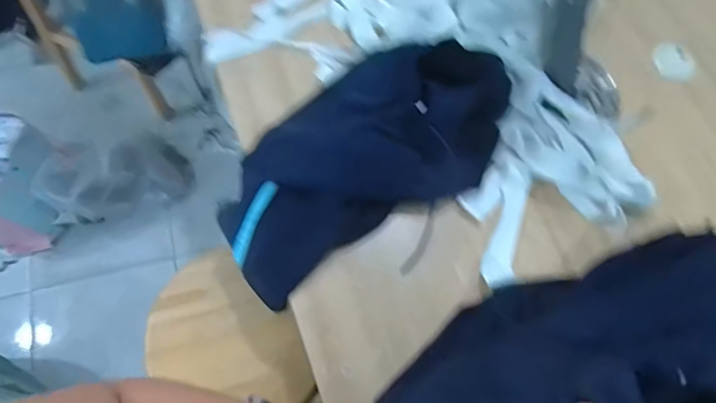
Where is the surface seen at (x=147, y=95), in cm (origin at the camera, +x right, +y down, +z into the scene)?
(-68.6, -34.6, 154.2)

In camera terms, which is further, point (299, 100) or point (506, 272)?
point (299, 100)

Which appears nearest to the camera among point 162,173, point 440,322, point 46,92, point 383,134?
point 440,322

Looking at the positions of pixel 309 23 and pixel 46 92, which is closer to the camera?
pixel 309 23

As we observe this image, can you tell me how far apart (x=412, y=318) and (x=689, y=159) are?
1.627 ft

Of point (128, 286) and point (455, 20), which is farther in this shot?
point (128, 286)

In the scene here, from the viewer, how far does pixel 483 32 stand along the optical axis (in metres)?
0.682

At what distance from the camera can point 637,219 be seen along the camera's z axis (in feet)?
2.111

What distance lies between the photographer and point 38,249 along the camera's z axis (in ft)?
4.462

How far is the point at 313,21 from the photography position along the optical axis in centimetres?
76.8

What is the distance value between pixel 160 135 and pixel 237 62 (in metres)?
0.984

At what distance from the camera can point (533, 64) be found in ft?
2.255

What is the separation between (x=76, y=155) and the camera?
1380 mm

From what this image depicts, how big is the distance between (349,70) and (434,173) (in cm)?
22.4

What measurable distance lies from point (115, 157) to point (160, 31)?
496 millimetres

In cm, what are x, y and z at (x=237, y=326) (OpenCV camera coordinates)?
(-18.5, 19.1, 72.3)

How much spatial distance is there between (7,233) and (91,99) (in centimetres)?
56.7

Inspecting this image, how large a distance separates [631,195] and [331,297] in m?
0.436

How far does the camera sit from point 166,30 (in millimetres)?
1037

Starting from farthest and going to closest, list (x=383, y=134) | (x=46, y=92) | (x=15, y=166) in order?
(x=46, y=92), (x=15, y=166), (x=383, y=134)

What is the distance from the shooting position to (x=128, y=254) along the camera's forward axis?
1450mm

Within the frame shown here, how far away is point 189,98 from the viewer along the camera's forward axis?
152.3cm

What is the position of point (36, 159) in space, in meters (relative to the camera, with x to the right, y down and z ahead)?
(-0.866, -0.114, 1.276)
